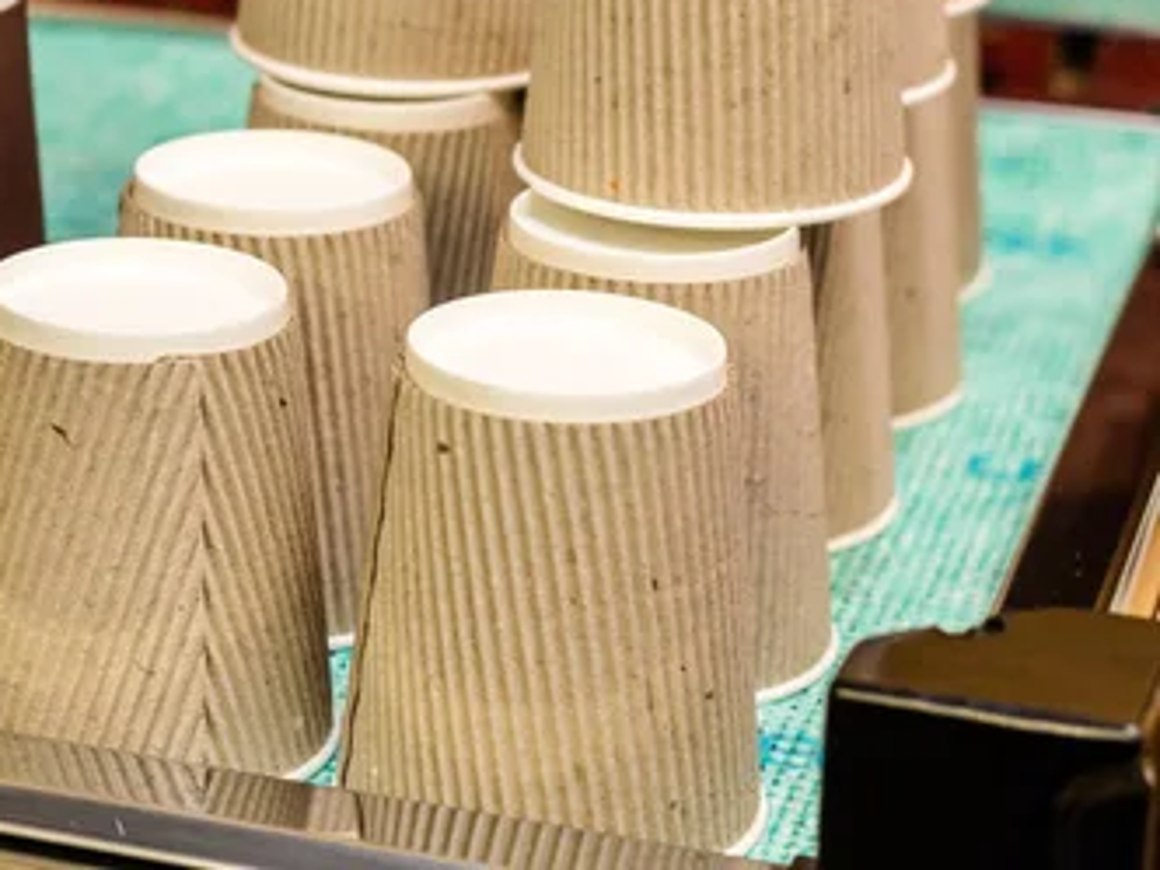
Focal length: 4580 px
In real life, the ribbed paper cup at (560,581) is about 91 mm long.
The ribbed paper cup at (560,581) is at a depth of 779 mm.
